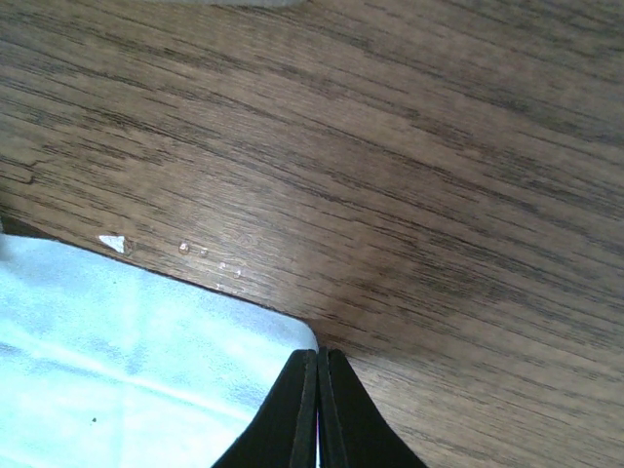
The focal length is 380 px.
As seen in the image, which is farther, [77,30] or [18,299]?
[18,299]

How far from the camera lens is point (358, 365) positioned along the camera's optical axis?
10.3 cm

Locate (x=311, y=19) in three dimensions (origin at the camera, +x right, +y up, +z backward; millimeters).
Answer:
(0, 46, -80)

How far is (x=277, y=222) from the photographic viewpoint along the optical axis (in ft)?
0.311

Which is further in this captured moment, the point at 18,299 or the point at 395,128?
the point at 18,299

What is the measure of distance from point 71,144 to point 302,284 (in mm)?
70

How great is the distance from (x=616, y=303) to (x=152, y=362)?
123 millimetres

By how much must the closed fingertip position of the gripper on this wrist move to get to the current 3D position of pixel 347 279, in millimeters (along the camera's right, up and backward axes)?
(8, 23, -1)

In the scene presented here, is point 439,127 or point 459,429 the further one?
point 459,429

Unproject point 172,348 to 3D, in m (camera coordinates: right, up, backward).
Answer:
(-0.040, -0.033, -0.110)

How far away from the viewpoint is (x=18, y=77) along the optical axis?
94 millimetres

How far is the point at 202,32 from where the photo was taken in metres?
0.085

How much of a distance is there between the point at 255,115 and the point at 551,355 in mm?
93

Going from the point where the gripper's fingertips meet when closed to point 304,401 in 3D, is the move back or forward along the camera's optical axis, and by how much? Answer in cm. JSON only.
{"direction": "back", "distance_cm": 2.5}

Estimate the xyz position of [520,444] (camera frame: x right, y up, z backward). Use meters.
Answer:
(0.057, -0.057, -0.102)

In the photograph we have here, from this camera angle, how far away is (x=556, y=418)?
0.323 ft

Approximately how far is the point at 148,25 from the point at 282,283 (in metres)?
0.069

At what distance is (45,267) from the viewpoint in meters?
0.109

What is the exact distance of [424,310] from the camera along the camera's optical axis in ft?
0.313

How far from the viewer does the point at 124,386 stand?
0.117m

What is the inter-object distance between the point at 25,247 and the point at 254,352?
7.3 cm

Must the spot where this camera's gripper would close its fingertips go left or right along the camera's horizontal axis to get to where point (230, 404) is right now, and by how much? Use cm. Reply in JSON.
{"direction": "left", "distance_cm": 2.5}

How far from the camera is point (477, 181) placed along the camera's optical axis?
0.278 ft

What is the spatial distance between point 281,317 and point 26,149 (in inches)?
3.18

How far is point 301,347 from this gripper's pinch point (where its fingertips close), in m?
0.010
